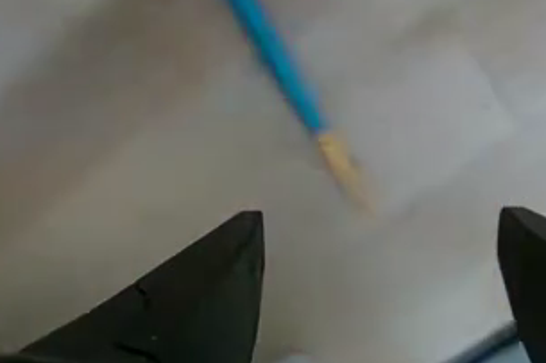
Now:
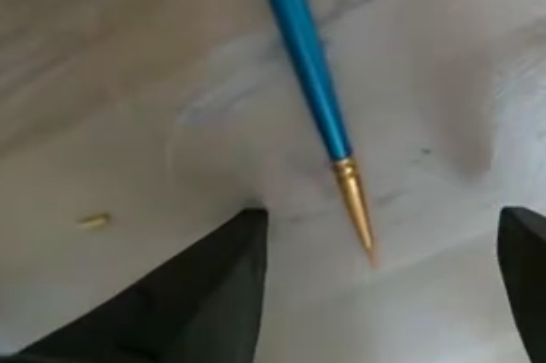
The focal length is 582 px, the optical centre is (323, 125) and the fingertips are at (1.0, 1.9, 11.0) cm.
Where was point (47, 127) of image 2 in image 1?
[118, 141]
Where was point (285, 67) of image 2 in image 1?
[265, 73]
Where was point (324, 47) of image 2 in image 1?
[292, 52]
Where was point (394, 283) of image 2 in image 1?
[384, 229]
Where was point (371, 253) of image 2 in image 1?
[361, 206]
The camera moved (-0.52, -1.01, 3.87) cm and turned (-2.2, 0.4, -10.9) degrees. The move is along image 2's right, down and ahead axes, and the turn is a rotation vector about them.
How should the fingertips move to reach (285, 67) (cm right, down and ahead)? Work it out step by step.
Same point in image 1: (265, 73)
Lens distortion: small
Corrected for the turn = (265, 73) rotated by (2.2, -0.4, 10.9) degrees = (274, 40)
Parallax in y = 40 - 67 = -27 px
Pixels from centre = 40 - 125 = -85 px
Depth = (focal length · move down - pixels from centre · move ahead) / parallax = (582 · (-1.01) - (-85) · 3.87) / (-27) = (-587.82 - (-328.95)) / (-27) = -258.87 / (-27) = 9.6 cm
Right of the camera = (x - centre x) · depth / focal length = (285 - 323) · 9.6 / 582 = -0.6 cm
Down from the camera = (y - centre y) · depth / focal length = (67 - 125) · 9.6 / 582 = -1.0 cm
From the fingertips = (right, down, depth) - fingertips = (-0.6, -1.0, 9.6) - (1.0, 1.9, 11.0) = (-1.6, -2.9, -1.4) cm
If I closed now, would that point be between the fingertips? no
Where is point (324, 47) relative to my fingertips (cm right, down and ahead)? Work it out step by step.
Same point in image 1: (292, 52)
Lens distortion: small
Corrected for the turn = (292, 52) rotated by (2.2, -0.4, 10.9) degrees = (304, 24)
Parallax in y = 24 - 47 = -23 px
Pixels from centre = 24 - 125 = -101 px
Depth = (focal length · move down - pixels from centre · move ahead) / parallax = (582 · (-1.01) - (-101) · 3.87) / (-23) = (-587.82 - (-390.87)) / (-23) = -196.95 / (-23) = 8.6 cm
Right of the camera = (x - centre x) · depth / focal length = (324 - 323) · 8.6 / 582 = 0.0 cm
Down from the camera = (y - centre y) · depth / focal length = (47 - 125) · 8.6 / 582 = -1.2 cm
From the fingertips = (right, down, depth) - fingertips = (0.0, -1.2, 8.6) - (1.0, 1.9, 11.0) = (-1.0, -3.1, -2.4) cm
If I closed now, would that point be between the fingertips? no
